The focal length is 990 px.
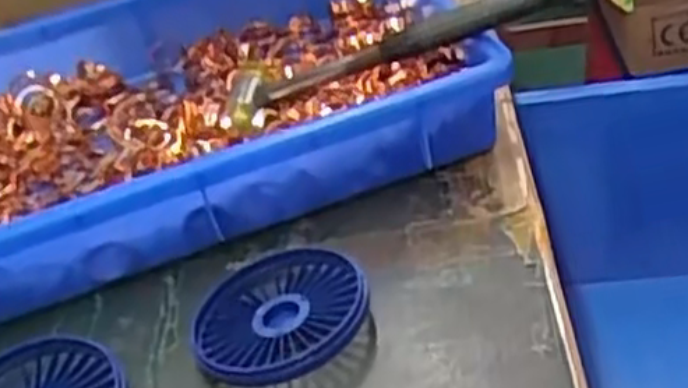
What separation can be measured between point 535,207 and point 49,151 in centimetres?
30.7

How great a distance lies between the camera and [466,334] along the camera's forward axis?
0.468m

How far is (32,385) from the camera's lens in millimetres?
485

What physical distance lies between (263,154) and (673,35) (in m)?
0.551

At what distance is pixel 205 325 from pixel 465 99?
0.596ft

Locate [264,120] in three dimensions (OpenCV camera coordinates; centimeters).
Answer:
(-4.7, -4.3, 59.3)

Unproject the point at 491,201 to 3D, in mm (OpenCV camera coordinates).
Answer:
(81, 4, 539)

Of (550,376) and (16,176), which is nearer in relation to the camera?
(550,376)

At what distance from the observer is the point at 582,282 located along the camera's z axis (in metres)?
0.975

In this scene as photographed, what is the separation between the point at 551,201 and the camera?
0.935 m

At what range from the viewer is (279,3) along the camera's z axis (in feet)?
2.392

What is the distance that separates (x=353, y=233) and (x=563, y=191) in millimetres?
446

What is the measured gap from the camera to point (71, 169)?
2.049ft

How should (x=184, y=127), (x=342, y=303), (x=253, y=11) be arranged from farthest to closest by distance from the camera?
(x=253, y=11)
(x=184, y=127)
(x=342, y=303)

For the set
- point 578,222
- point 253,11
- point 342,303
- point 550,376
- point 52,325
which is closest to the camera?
point 550,376

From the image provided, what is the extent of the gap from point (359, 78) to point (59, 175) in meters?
0.192

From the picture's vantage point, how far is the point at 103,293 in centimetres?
54.7

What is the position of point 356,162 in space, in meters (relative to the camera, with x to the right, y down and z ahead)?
(0.007, -0.017, 0.543)

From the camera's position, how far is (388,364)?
0.469 meters

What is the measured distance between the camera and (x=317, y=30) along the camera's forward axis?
72.3 cm

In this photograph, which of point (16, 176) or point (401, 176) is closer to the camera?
point (401, 176)

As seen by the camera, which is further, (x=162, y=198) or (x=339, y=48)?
(x=339, y=48)

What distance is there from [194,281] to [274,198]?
0.061m
